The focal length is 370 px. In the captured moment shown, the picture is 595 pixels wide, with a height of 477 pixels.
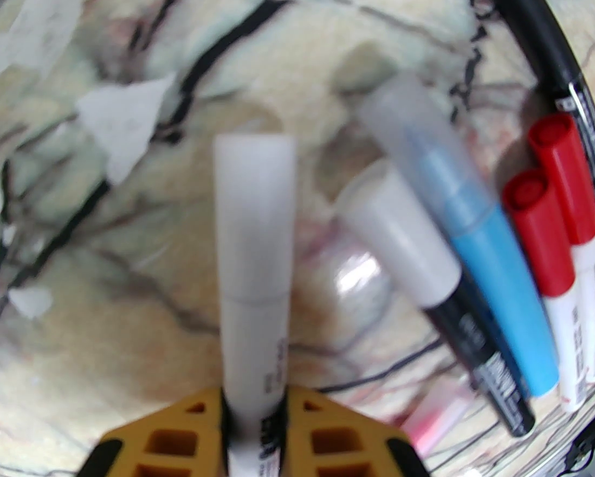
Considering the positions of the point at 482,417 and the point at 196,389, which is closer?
the point at 196,389

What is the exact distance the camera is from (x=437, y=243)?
7.4 cm

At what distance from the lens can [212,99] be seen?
0.07 metres

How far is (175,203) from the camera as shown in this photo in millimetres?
75

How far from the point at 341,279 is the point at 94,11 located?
0.280ft

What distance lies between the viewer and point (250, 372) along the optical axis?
0.245 ft

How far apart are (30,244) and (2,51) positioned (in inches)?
1.99

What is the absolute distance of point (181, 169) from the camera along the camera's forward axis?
0.07 metres

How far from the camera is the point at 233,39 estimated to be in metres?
0.07

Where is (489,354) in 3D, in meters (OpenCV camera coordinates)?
(0.055, 0.032, 0.086)

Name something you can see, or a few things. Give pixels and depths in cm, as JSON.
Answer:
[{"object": "marble table", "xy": [74, 291], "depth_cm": 7.7}, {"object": "white-barrelled pen", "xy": [253, 335], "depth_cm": 7.1}]

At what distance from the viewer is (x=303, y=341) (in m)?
0.09

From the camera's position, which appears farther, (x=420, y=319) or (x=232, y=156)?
(x=420, y=319)

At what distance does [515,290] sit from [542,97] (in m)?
0.06

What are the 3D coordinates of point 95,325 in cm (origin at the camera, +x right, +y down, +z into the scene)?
(-5.2, 2.3, 8.1)

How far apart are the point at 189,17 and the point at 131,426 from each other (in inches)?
3.49

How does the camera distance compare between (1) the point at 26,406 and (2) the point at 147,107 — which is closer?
(2) the point at 147,107

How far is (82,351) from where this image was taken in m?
0.08
